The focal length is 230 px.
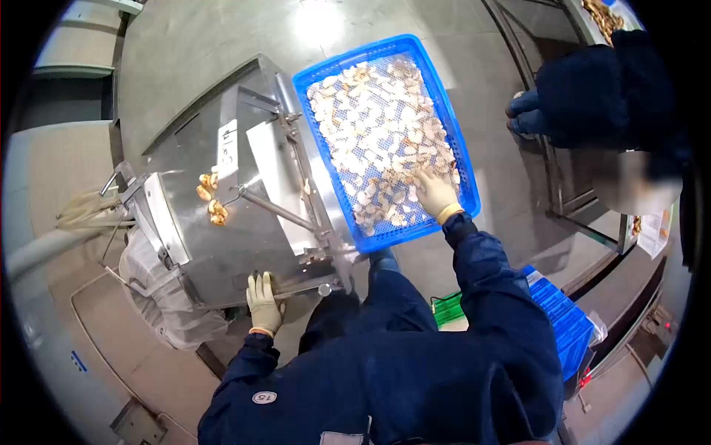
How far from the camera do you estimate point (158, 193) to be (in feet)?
1.747

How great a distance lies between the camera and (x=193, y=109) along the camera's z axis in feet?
1.503

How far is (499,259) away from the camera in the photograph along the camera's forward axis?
0.344 metres

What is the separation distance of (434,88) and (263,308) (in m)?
0.777

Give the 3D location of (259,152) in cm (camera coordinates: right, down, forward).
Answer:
(-20.2, -13.9, 47.0)

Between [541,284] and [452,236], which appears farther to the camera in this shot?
[541,284]

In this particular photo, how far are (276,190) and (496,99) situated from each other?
4.394ft

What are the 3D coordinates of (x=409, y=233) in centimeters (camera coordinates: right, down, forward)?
(18.8, 5.8, 69.4)

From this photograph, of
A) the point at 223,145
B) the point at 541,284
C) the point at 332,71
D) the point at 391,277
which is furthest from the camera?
the point at 541,284

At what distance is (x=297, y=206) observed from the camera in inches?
19.13

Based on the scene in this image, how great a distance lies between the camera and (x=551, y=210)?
108.9 centimetres

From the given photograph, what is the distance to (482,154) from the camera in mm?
1126

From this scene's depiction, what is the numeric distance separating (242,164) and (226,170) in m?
0.281

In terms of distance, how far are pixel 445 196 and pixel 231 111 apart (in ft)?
1.506

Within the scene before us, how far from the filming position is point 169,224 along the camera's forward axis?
1.822 ft

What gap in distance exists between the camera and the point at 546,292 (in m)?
0.860

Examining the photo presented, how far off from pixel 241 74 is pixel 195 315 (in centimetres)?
103.6

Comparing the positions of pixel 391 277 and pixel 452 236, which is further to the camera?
pixel 391 277

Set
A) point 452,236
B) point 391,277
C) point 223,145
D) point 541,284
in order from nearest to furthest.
point 223,145 < point 452,236 < point 391,277 < point 541,284

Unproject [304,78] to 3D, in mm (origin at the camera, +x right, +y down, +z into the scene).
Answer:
(-138, -416, 598)

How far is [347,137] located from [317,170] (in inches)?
7.91

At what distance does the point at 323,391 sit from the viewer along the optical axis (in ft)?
0.644

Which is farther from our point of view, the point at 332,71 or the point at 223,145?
the point at 332,71
